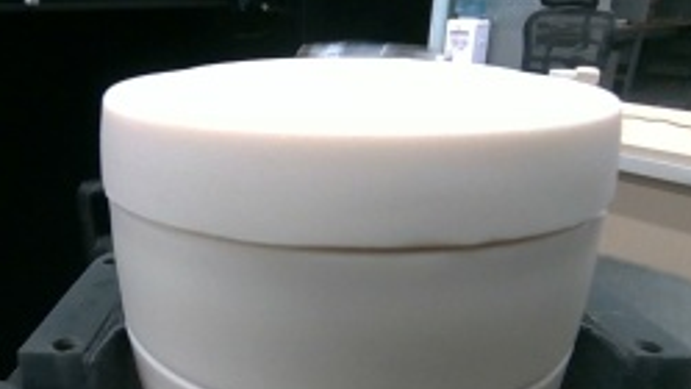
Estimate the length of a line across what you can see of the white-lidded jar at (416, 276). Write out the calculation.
Physical size ≈ 5.6 cm
Endpoints: (120, 276), (589, 276)
Size in the image = 589 - 120 = 469 px
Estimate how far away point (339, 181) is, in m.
0.056
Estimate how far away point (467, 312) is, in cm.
6.2
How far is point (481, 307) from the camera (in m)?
0.063
